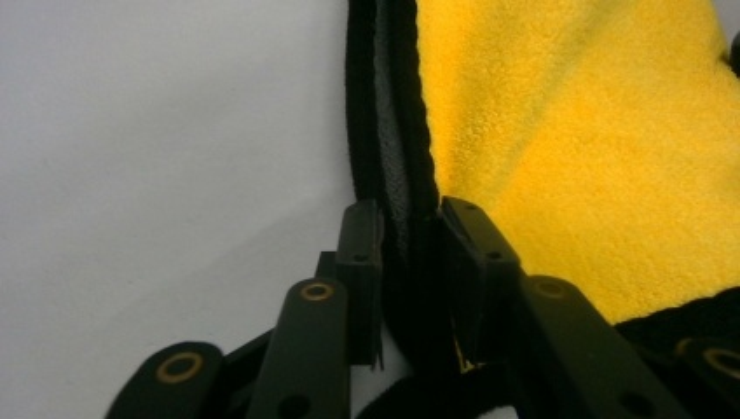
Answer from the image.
**Question:** The point at (x=32, y=311) — depth? Answer in a sentence.
**Answer:** It's 10.3 centimeters away.

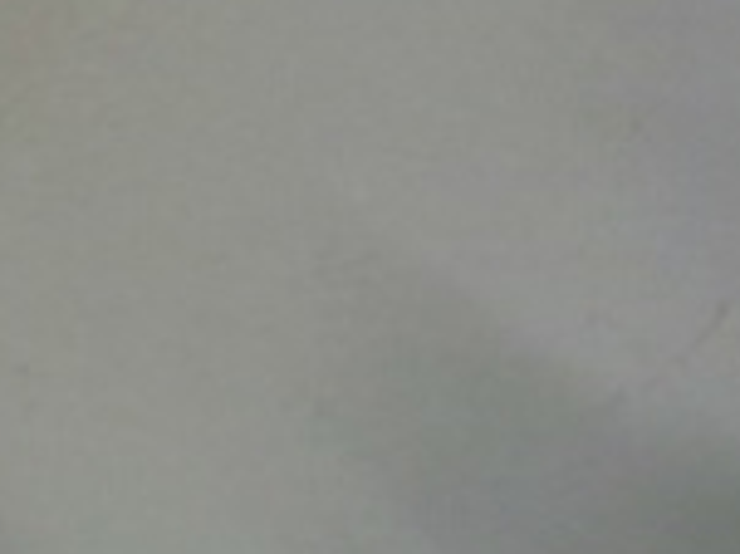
**Question:** The point at (x=624, y=164) — depth? Answer in a sentence.
**Answer:** It's 16.7 centimeters away.

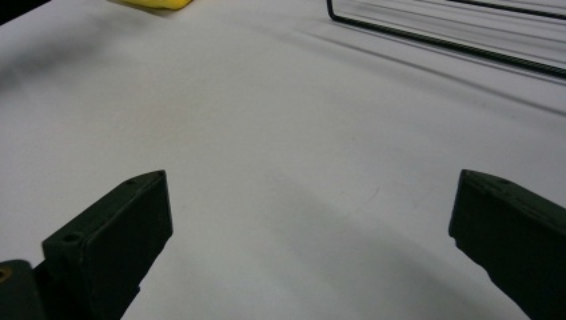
**Question:** The point at (x=379, y=54) — depth? Answer in a sentence.
**Answer:** It's 20.9 centimeters away.

